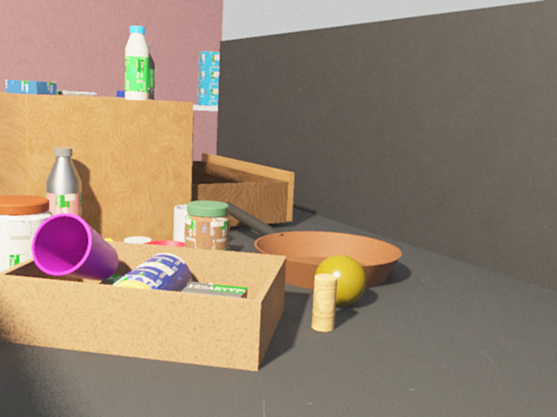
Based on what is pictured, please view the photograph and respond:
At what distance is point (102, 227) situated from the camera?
1139 millimetres

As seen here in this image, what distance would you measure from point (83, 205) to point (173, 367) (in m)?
0.546

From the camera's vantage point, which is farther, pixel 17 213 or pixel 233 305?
pixel 17 213

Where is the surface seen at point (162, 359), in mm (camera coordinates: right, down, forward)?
(-124, 162, 671)

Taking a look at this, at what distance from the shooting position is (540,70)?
1.013 metres

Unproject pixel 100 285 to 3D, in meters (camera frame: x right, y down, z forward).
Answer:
(-0.191, 0.083, 0.672)

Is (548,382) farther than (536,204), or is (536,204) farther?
(536,204)

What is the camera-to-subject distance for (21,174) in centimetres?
109.8

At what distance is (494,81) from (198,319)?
2.332ft

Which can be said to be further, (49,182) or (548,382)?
(49,182)

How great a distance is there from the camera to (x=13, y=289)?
683 millimetres

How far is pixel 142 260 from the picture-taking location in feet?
2.829

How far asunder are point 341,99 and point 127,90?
1.619 ft

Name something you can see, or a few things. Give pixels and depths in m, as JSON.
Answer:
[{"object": "box", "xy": [30, 87], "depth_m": 1.351}, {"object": "cup", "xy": [70, 248], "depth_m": 0.791}]

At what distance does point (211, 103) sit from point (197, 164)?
2.513ft

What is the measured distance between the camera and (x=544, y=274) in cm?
102.5

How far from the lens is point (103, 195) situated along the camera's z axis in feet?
3.707

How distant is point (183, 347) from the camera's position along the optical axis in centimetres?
66.5
